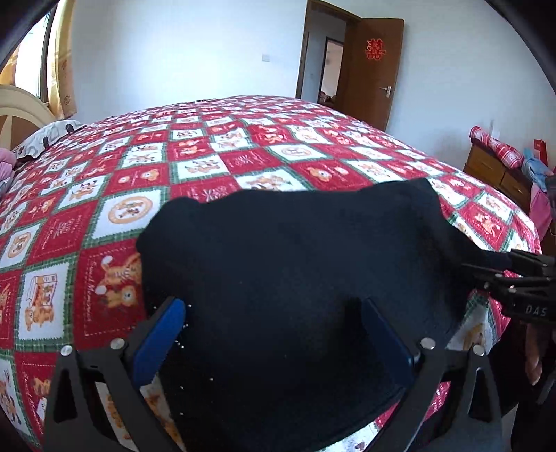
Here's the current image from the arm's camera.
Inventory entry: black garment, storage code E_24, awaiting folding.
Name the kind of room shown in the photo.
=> A bedroom
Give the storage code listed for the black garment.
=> The storage code listed for the black garment is E_24.
Which is nearer to us in this shot, the spot at pixel 243,377 or the brown door at 368,70?
=> spot at pixel 243,377
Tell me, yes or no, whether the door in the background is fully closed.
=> No, it is open.
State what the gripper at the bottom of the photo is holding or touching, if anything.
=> Its open fingers are spread over a piece of black fabric, with no clear grip on it visible.
